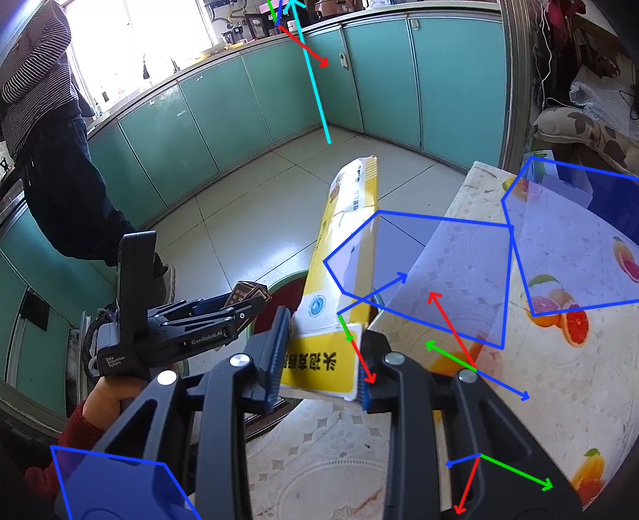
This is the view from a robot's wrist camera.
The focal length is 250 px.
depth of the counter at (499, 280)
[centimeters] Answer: about 16.2cm
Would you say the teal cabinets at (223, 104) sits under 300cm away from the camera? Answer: yes
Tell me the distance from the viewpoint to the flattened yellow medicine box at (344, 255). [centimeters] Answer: about 11.6cm
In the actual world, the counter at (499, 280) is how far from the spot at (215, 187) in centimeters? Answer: about 154.1cm
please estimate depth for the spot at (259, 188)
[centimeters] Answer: about 124.9cm
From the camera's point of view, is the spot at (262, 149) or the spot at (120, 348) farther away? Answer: the spot at (262, 149)
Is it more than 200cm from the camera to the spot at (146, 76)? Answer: no
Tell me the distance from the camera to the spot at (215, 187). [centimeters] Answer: about 141.5cm
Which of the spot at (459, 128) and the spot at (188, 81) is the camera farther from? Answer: the spot at (188, 81)
